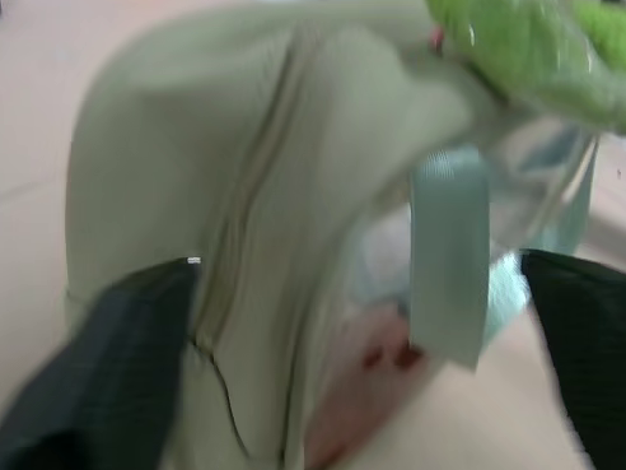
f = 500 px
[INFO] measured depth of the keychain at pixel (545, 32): 4.2 inches
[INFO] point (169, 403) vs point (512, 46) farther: Point (512, 46)
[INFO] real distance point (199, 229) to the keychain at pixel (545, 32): 3.4 inches
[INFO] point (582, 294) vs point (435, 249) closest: Point (582, 294)
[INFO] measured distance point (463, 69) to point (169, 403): 3.7 inches
